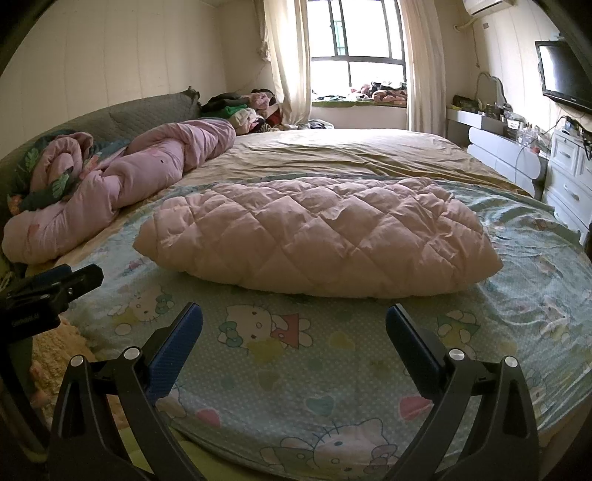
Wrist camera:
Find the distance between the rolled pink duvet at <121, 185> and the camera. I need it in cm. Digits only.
68.7
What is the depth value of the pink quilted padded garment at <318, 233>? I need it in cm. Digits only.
28.6
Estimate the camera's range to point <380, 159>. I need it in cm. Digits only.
80.4
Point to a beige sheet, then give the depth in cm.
<351, 152>, 92.5 centimetres
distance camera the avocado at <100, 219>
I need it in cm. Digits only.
Not in view.
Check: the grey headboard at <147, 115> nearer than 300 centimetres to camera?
Yes.
